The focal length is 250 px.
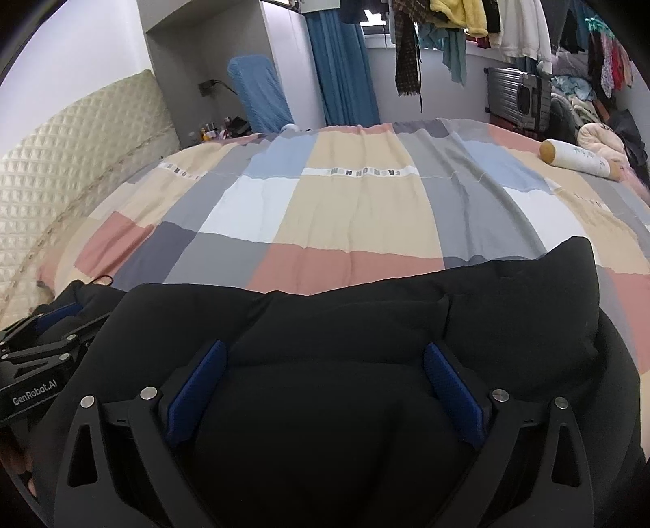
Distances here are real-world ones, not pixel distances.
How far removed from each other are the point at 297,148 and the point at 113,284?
523 millimetres

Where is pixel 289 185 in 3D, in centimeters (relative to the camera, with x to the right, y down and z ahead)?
(-6.5, -16.4, 46.4)

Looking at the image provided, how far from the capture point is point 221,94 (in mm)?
1046

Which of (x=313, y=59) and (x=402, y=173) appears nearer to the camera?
(x=402, y=173)

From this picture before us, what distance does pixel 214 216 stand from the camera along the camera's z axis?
0.435m

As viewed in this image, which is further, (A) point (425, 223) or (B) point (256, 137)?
(B) point (256, 137)

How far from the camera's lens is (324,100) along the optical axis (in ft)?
5.284

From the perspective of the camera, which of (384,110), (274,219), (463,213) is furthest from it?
(384,110)

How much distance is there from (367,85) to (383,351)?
2010 mm

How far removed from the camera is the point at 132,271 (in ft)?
1.215

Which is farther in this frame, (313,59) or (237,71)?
(313,59)

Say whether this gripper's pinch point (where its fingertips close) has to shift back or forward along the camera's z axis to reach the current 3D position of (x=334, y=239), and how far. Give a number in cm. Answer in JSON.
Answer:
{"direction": "forward", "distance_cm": 21.2}

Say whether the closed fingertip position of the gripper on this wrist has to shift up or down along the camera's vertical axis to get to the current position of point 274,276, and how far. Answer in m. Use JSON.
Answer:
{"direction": "up", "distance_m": 0.029}

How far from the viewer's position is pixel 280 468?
0.062 m

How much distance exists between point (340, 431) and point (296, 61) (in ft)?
5.522

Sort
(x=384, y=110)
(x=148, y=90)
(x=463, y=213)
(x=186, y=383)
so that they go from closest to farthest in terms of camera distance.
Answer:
(x=186, y=383) → (x=463, y=213) → (x=148, y=90) → (x=384, y=110)

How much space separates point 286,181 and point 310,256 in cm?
22.5

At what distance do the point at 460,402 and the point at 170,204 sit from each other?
65.4 cm

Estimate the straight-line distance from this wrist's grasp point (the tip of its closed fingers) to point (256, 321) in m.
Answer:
0.039

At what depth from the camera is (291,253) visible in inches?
13.29

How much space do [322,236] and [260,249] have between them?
9.2 cm

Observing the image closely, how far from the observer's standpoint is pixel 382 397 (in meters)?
0.090

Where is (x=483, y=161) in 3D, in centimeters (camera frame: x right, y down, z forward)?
(33.0, -22.4, 40.0)

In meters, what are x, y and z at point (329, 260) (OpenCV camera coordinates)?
(0.008, -0.012, 0.316)

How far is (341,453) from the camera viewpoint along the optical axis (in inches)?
2.70

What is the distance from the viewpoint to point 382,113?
1701mm

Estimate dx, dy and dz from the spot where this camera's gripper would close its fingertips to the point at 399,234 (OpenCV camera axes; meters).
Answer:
(0.100, -0.084, 0.188)
